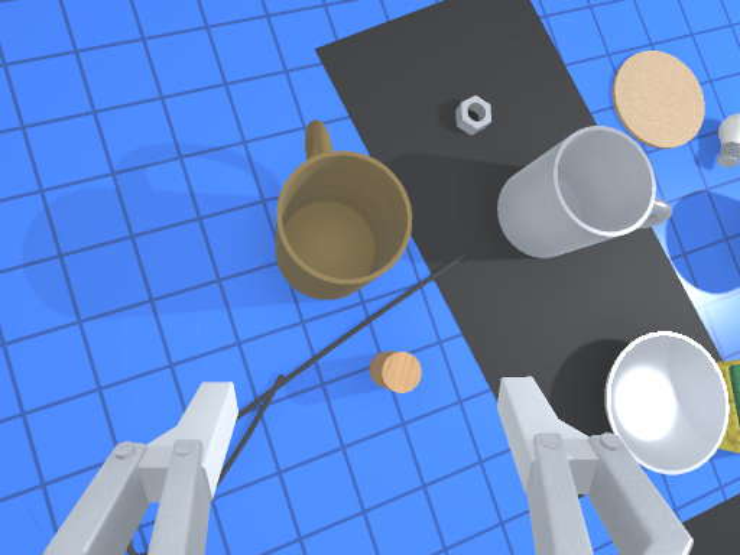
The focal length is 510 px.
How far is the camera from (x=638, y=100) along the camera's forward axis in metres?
0.468

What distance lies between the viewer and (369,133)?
1.369ft

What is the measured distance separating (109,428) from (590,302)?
1.269ft

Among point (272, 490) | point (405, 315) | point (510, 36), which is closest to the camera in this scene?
point (272, 490)

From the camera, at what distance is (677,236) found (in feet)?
1.514

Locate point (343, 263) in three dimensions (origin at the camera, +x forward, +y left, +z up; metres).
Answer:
(0.395, 0.021, 0.011)

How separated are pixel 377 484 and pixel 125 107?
13.44 inches

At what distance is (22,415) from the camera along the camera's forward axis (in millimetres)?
344

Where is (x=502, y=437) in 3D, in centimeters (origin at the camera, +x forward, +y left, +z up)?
(40.5, -10.5, -12.7)

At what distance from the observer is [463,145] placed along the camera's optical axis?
43.2 centimetres

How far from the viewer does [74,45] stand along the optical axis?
0.382 m

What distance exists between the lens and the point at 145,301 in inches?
14.49

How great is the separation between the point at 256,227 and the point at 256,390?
123 mm

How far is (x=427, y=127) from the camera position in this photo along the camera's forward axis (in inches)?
16.85

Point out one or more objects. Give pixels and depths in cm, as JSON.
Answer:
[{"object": "mug", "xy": [338, 220], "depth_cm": 39.9}, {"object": "nut", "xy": [479, 109], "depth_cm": 43.2}, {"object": "bowl", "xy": [667, 402], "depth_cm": 43.2}, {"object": "coaster", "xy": [658, 100], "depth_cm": 47.3}, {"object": "bulb", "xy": [730, 142], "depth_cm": 46.3}, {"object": "cylinder", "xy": [395, 370], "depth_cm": 35.0}]

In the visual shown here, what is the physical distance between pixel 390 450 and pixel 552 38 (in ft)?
1.274

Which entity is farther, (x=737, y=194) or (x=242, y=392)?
(x=737, y=194)

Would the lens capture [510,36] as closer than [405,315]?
No
